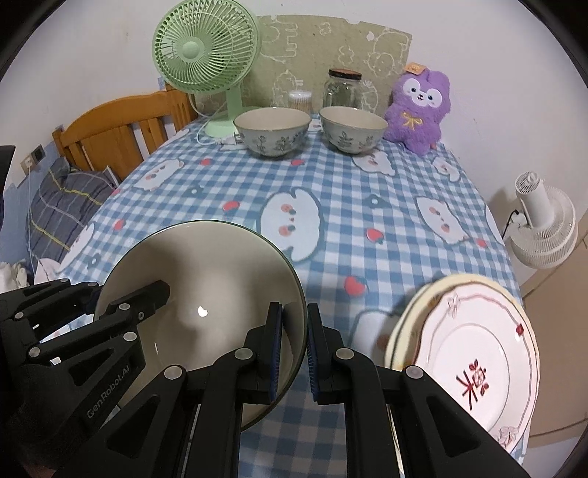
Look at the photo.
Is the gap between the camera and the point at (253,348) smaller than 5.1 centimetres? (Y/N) N
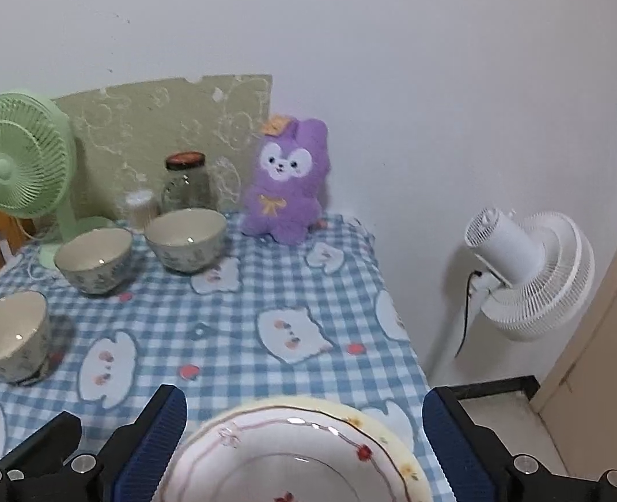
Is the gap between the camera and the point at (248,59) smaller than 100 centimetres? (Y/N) Y
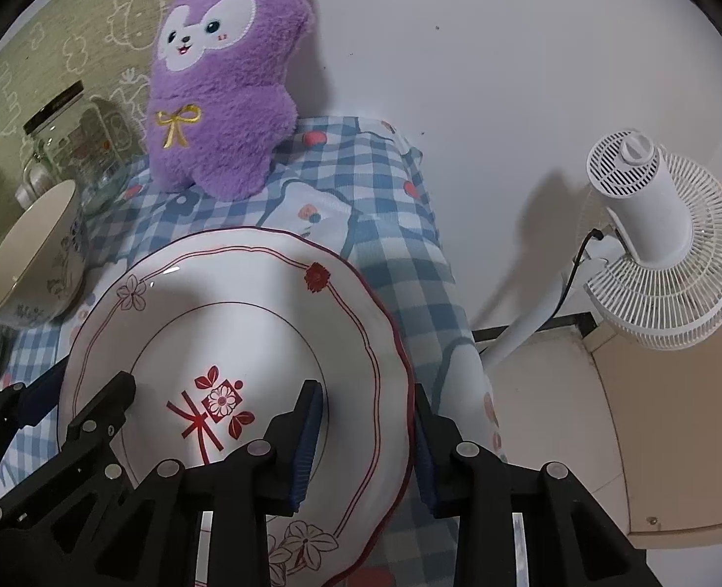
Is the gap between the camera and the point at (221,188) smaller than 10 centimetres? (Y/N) N
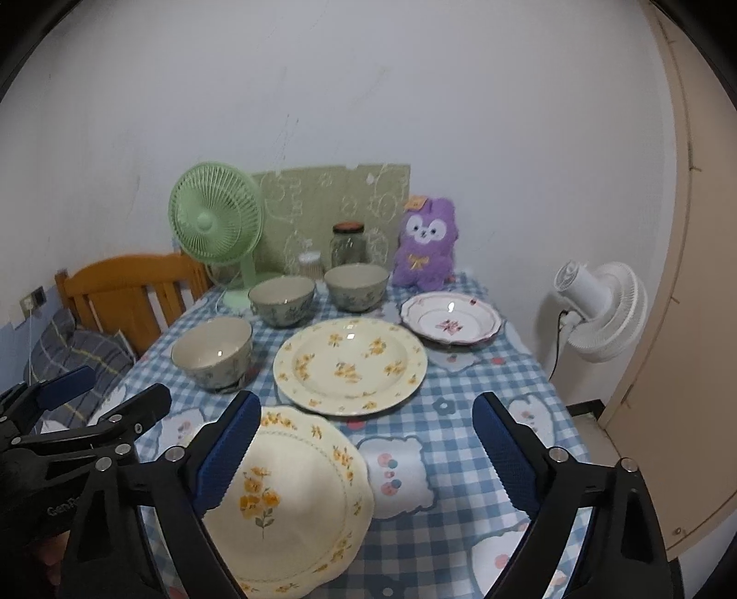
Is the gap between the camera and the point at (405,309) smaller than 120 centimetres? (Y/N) Y
